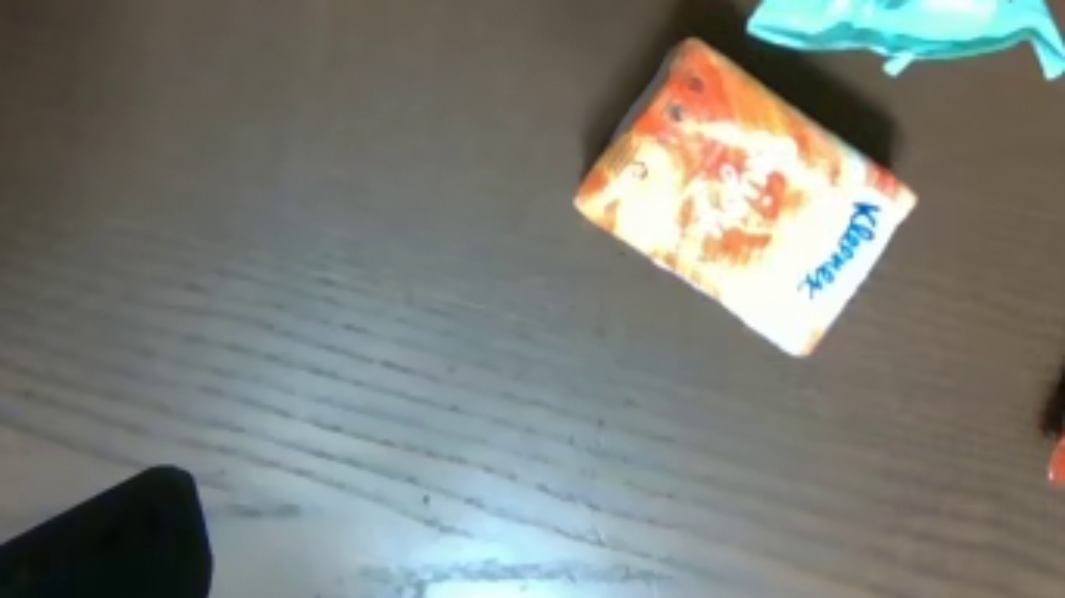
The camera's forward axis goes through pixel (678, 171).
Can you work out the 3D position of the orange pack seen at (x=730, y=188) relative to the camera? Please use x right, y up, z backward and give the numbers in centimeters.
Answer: (1.2, -0.5, -25.6)
